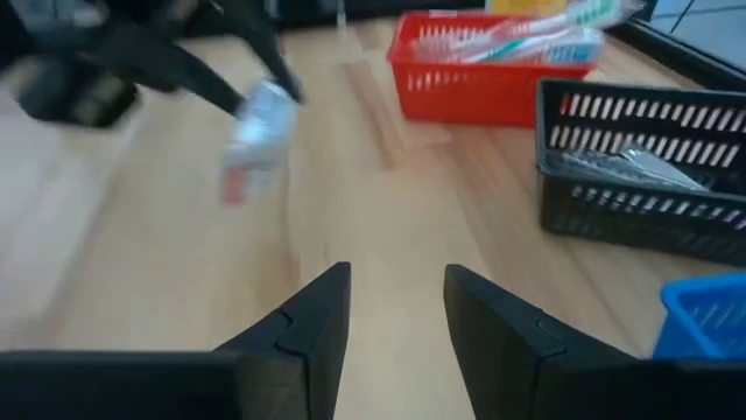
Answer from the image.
the blue bin located at (684, 340) lateral side vs the fingertips: right
the black bin located at (599, 117) horizontal side vs hand: right
wrist-cam vertical offset from the gripper's centerline to the blue bin located at (684, 340): down by 0.028 metres
